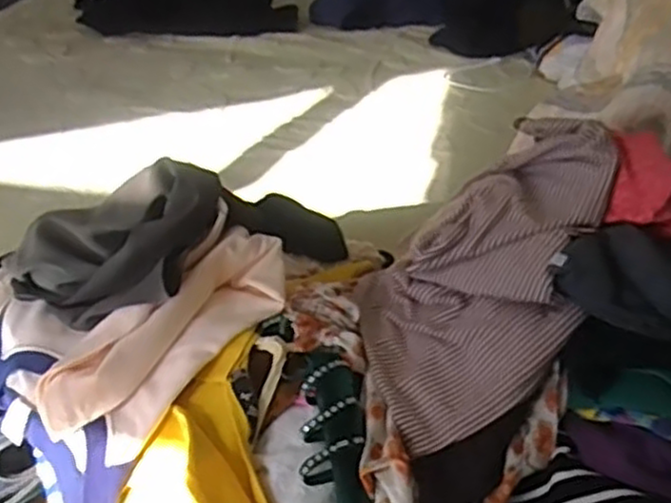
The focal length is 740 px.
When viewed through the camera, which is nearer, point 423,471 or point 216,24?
point 423,471

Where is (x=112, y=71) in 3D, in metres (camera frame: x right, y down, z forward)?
(-0.483, -0.387, 1.616)

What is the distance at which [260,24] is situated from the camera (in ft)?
5.70

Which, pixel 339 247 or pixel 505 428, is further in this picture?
pixel 339 247

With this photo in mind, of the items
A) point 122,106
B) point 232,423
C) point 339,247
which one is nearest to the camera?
point 232,423

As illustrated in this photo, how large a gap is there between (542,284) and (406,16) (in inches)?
51.91

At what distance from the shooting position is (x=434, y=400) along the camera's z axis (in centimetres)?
53.7

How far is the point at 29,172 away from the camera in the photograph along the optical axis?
132.1 centimetres

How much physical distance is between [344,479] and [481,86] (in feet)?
3.58

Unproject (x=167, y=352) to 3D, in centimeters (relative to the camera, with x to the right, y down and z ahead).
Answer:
(-13.5, 8.2, 59.0)

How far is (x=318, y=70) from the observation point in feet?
5.11

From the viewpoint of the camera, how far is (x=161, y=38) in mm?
1726

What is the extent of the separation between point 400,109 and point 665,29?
2.033 feet

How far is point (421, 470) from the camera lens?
0.51 metres

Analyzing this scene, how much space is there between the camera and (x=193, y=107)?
1487 millimetres

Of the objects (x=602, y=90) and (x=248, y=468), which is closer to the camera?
(x=248, y=468)

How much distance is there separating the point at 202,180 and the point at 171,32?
1.25 metres

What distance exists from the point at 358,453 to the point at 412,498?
48 mm

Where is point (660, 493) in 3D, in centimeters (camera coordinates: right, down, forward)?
(21.3, 16.0, 48.5)

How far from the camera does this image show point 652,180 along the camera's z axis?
1.803ft

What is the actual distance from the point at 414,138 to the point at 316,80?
12.45 inches

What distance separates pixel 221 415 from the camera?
54.5 cm

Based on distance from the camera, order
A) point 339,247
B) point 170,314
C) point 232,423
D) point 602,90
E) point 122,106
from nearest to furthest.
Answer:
point 232,423, point 170,314, point 339,247, point 602,90, point 122,106
